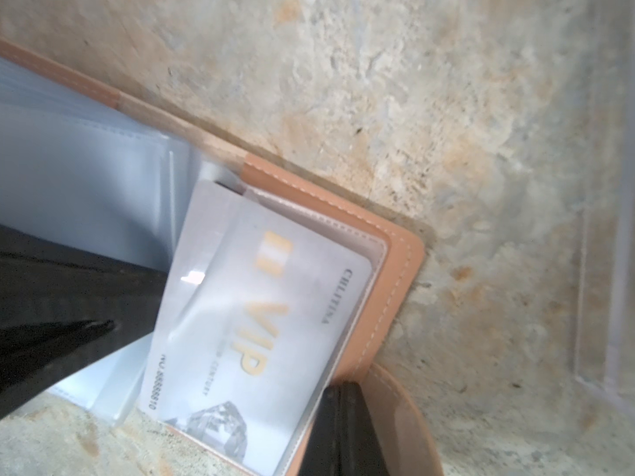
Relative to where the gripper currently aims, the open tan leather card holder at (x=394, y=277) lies 1.5 cm to the right and 3.6 cm up.
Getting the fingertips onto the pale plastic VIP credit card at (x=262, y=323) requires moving 2.7 cm to the left, 1.9 cm up and 1.0 cm forward.
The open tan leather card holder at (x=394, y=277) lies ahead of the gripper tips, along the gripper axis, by 1.1 cm.
